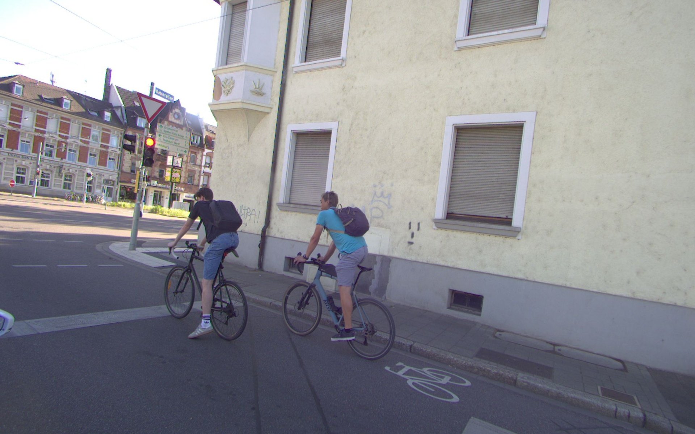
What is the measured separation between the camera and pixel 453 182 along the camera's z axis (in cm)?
686

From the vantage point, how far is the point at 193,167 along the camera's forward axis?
6483cm

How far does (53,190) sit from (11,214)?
134ft

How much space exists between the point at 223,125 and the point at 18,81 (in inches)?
2204

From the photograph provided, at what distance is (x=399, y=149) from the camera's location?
7277mm

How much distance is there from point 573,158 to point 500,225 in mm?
1514

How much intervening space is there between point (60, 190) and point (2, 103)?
11.3 m

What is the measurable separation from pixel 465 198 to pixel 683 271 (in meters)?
3.21

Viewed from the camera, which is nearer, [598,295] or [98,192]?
[598,295]

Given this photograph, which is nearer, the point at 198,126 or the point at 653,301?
the point at 653,301

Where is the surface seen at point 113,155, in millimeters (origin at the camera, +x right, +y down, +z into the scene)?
(-35338, -10256, 53464)

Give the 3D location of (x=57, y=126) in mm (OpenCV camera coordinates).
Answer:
(-38863, -12951, 47638)

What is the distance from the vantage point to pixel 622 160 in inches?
214

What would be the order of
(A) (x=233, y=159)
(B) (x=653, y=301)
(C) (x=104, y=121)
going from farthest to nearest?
(C) (x=104, y=121)
(A) (x=233, y=159)
(B) (x=653, y=301)

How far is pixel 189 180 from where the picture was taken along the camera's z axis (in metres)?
65.2

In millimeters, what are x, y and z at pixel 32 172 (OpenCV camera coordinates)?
(-40586, -6649, 45769)

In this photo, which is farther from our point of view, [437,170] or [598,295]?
[437,170]

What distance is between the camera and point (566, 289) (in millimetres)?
5628

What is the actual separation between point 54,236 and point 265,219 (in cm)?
723

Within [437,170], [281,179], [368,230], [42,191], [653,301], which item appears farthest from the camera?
[42,191]

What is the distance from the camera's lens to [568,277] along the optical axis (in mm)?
5675

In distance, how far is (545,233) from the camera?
588 cm

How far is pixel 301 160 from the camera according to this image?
885cm
